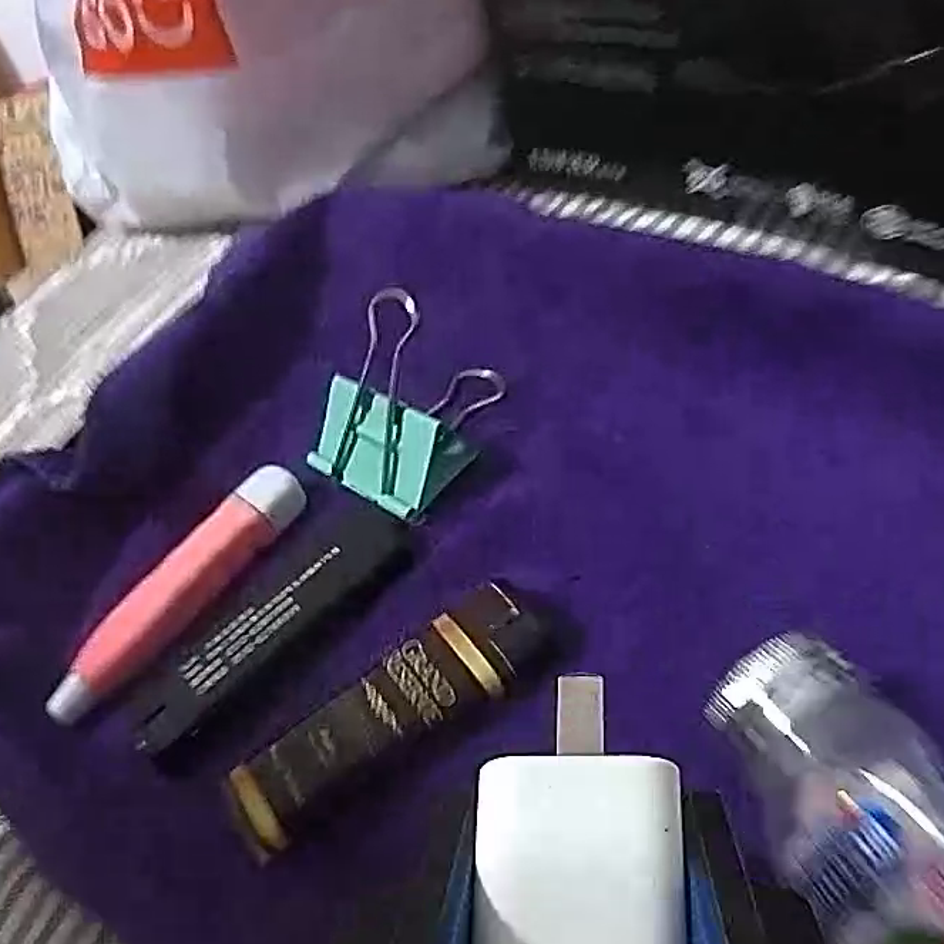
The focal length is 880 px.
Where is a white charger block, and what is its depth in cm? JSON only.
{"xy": [581, 886], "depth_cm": 10.2}
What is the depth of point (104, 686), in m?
0.196
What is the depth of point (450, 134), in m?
0.299
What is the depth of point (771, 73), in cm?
22.7
